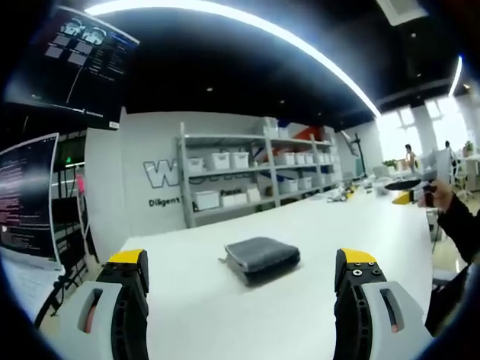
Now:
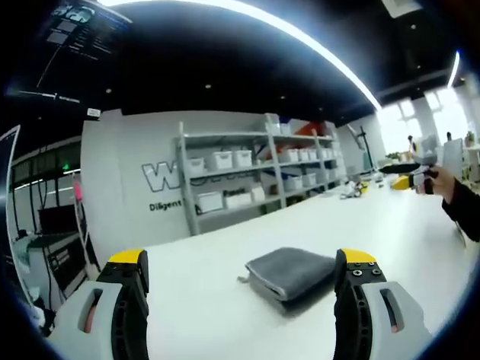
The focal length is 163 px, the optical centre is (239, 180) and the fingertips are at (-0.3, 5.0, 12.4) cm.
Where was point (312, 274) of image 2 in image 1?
[274, 255]
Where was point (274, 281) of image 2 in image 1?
[242, 258]
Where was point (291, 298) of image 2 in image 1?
[252, 270]
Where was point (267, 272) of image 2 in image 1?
[240, 252]
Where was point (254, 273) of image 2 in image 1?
[230, 254]
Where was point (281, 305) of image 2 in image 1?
[245, 277]
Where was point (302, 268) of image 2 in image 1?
[267, 250]
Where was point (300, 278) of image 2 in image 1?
[263, 256]
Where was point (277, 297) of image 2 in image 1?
[242, 269]
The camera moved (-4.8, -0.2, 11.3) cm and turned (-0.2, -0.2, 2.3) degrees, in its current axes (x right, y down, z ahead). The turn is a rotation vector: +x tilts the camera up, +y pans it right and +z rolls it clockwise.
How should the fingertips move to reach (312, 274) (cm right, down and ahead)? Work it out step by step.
Match in image 1: (274, 255)
Lens distortion: too large to triangulate
Depth by eye ~ 25.7 cm
Right of the camera ~ 14.3 cm
Down from the camera ~ 18.4 cm
From the fingertips = (right, down, depth) - fingertips = (14.3, 18.4, 25.7) - (-0.3, 5.0, 12.4) = (14.6, 13.4, 13.3) cm
Would closing now pinch that exact spot? no
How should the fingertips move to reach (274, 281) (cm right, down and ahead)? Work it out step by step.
Match in image 1: (242, 258)
Lens distortion: too large to triangulate
Depth by eye ~ 26.6 cm
Right of the camera ~ 6.8 cm
Down from the camera ~ 19.5 cm
From the fingertips = (right, down, depth) - fingertips = (6.8, 19.5, 26.6) - (-0.3, 5.0, 12.4) = (7.1, 14.5, 14.2) cm
Would closing now pinch that exact spot? no
